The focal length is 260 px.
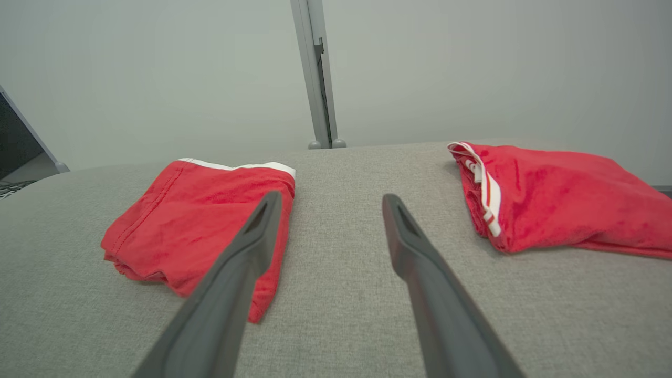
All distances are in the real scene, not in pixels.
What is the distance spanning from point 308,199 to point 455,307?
260 millimetres

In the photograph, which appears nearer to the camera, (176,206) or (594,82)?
(176,206)

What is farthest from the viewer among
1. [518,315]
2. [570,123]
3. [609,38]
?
[570,123]

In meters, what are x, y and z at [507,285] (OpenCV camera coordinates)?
(0.138, 0.081, 0.200)

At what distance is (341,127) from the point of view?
2.338ft

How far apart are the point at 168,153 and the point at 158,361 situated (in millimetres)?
923

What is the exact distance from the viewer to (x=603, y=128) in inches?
25.02

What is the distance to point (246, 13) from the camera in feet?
1.91

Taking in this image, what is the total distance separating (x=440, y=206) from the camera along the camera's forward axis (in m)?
0.28

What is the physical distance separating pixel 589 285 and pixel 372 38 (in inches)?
22.95

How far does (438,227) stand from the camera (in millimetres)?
256

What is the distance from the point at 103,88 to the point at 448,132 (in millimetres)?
981

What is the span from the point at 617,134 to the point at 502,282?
30.64 inches

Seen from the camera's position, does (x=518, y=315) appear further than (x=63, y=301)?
No

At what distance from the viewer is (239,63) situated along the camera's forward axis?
64.2 centimetres

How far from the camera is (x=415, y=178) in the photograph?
0.33 meters

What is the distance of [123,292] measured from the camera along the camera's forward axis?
9.17 inches

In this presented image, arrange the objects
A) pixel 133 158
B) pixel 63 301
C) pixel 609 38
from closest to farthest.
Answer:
pixel 63 301
pixel 609 38
pixel 133 158

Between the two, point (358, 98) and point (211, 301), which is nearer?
point (211, 301)

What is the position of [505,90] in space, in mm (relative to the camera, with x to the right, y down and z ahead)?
(415, -231, 615)

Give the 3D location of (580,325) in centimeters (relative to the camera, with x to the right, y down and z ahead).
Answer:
(17.3, 10.0, 17.0)

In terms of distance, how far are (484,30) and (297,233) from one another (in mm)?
608

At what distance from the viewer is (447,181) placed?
0.32 metres
